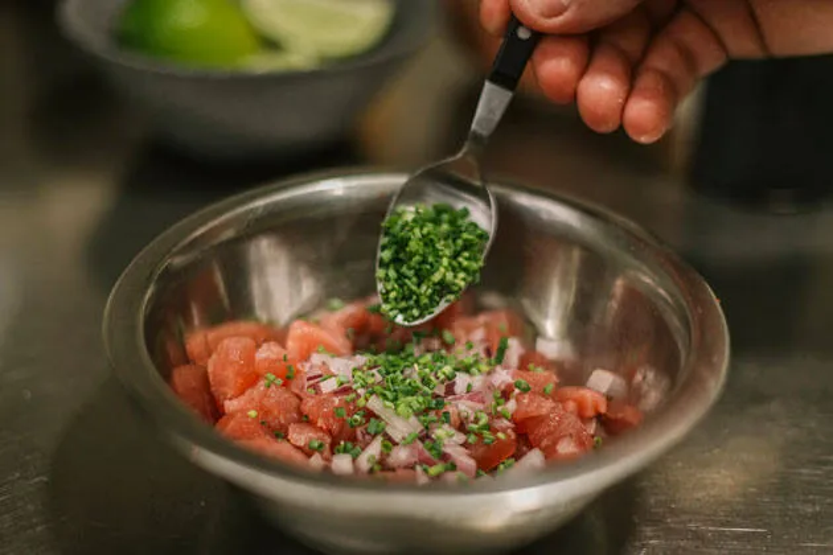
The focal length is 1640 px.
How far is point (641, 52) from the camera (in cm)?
60.9
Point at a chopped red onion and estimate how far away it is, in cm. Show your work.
Pixel: (394, 420)
Endpoints: (368, 401), (418, 432)
Span in the image = √((418 - 368)² + (432 - 401)²) = 59 px
Real span ≈ 1.9 cm
Depth = focal length × real span / span in the image = 1640 × 1.9 / 59 = 52.8 cm
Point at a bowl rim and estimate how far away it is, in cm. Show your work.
Pixel: (282, 473)
Endpoints: (107, 341), (721, 383)
Span in the image = √((721 - 107)² + (383 - 341)²) = 615 px
Real span ≈ 18.4 cm
Depth = focal length × real span / span in the image = 1640 × 18.4 / 615 = 49.1 cm
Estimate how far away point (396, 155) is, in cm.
75.3
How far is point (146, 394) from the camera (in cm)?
48.4
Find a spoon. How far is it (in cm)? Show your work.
Pixel: (466, 164)
Endpoints: (397, 323), (524, 27)
Span in the image = √((524 - 397)² + (323 - 27)²) = 322 px
Real span ≈ 11.6 cm
Depth = focal length × real span / span in the image = 1640 × 11.6 / 322 = 59.1 cm
